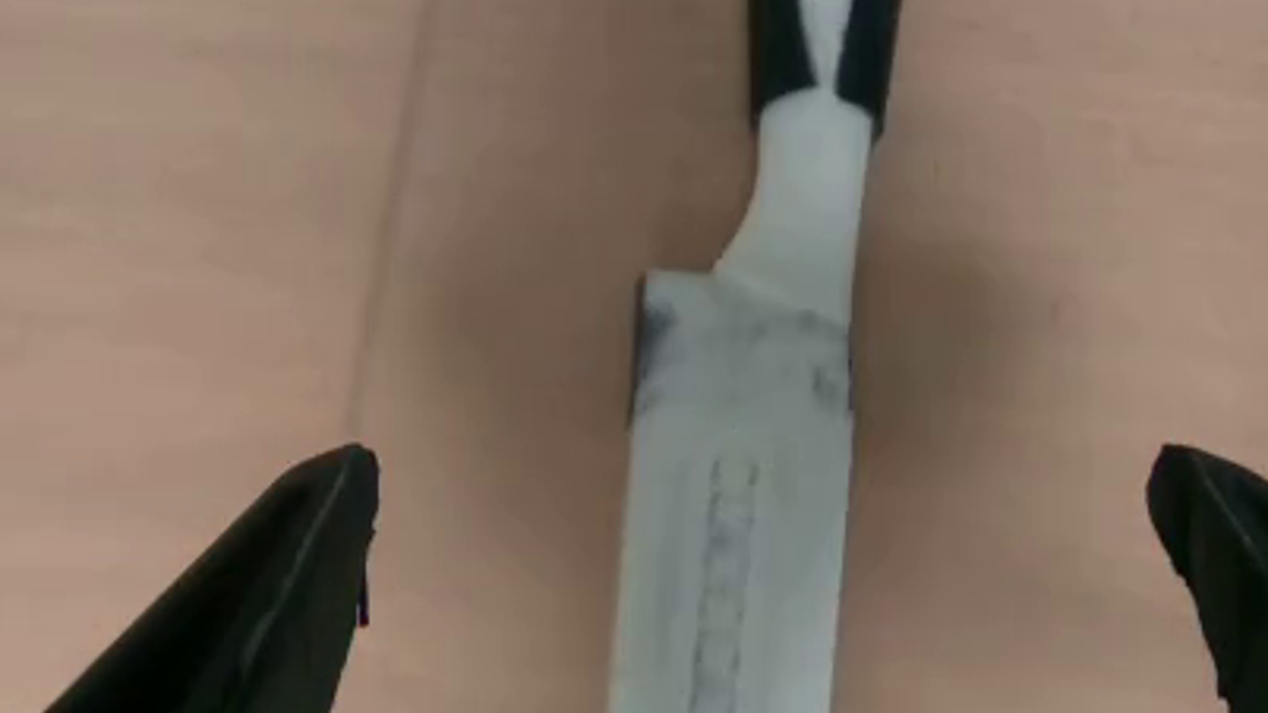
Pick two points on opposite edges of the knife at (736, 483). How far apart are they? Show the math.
True span ≈ 4.2 cm
Edge pixels: (630, 474), (847, 494)
Span in pixels = √((847 - 630)² + (494 - 474)²) = 218 px
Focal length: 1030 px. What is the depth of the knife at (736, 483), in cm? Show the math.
Distance = focal length · true span / span in pixels = 1030 · 4.2 / 218 = 19.8 cm
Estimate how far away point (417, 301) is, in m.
0.217
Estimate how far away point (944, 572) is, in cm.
20.7
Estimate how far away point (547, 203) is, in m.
0.221
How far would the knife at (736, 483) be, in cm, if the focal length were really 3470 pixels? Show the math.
Distance = focal length · true span / span in pixels = 3470 · 4.2 / 218 = 66.9 cm
